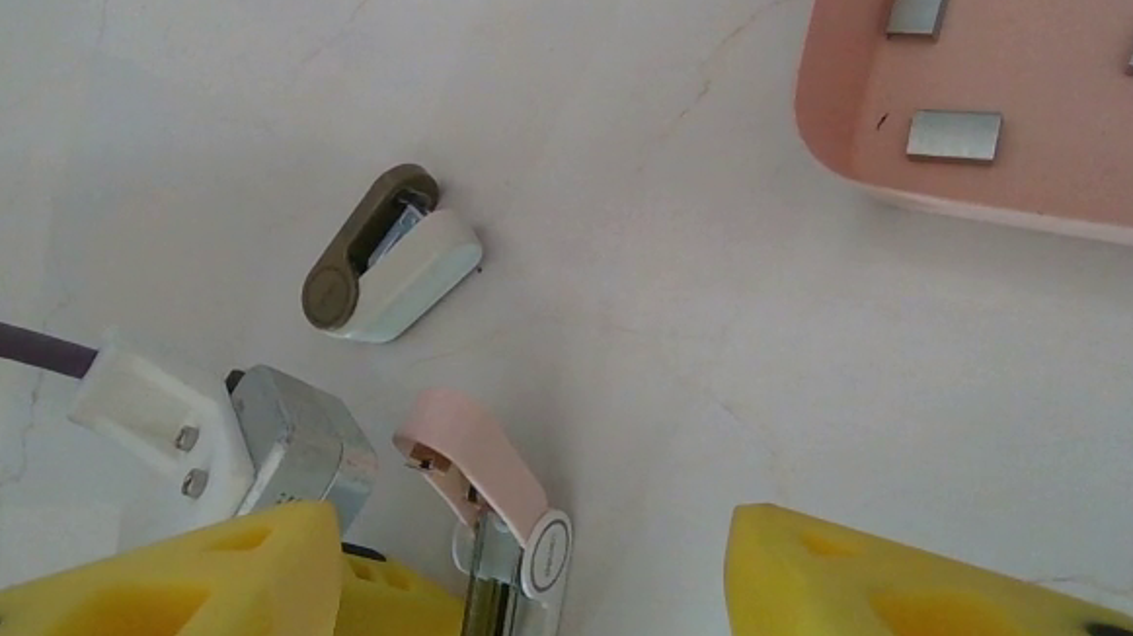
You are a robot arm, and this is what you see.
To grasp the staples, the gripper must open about 13 millimeters.
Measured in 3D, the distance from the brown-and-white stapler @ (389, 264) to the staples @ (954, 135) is 172 millimeters.
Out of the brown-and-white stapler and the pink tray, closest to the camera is the pink tray.
